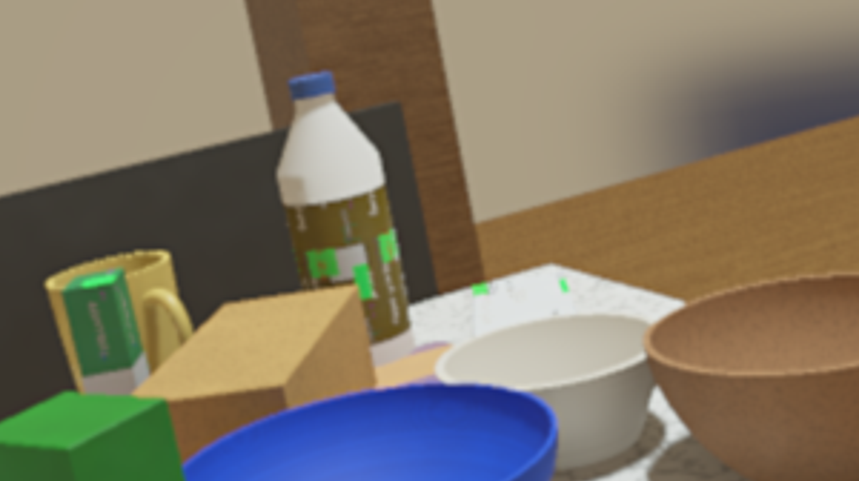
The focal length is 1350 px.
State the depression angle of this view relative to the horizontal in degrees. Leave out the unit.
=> 12
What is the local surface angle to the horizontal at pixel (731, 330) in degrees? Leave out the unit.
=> 75
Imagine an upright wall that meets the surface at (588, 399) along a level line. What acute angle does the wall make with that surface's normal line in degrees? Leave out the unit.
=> 69
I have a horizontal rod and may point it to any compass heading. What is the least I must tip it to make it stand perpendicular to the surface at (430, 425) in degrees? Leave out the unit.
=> 30
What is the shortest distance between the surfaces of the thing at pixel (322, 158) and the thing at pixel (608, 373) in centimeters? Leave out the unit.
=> 16.1
